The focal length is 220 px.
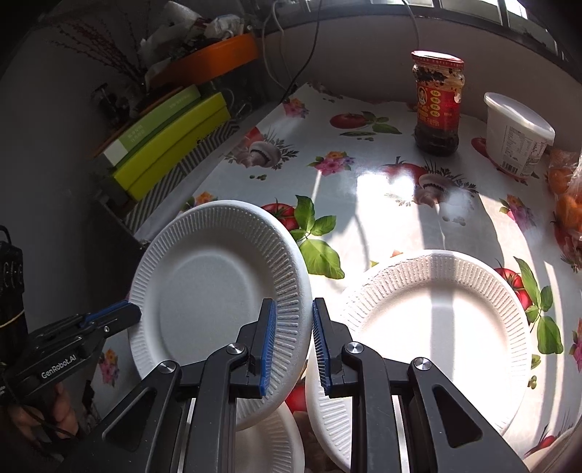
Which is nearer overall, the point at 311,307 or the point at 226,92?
the point at 311,307

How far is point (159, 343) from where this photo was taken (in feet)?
0.50

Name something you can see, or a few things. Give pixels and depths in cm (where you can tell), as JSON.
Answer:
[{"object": "floral oilcloth table", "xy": [363, 189], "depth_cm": 22.9}, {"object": "white ribbed paper plate", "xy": [214, 291], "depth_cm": 15.7}, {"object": "white tub", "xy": [516, 135]}, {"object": "chilli sauce jar", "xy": [436, 102], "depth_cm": 17.4}]

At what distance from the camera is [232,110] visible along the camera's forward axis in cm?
44.6

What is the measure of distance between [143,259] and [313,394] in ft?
0.61

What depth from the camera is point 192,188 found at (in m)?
0.36

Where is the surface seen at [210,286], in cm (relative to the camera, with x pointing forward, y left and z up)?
(16.0, 6.0, -2.9)

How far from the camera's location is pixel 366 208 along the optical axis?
0.21 m

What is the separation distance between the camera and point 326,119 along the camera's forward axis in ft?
1.15

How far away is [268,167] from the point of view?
0.30 metres

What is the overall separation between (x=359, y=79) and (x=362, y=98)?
0.150 ft

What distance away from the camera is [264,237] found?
14.7 centimetres

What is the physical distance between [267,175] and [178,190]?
191 millimetres

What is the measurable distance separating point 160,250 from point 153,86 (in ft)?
1.75

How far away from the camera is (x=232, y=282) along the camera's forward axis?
0.507ft

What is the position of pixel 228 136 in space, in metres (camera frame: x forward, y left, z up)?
(0.440, 0.137, 0.245)

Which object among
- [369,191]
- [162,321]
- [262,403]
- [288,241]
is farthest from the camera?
[369,191]
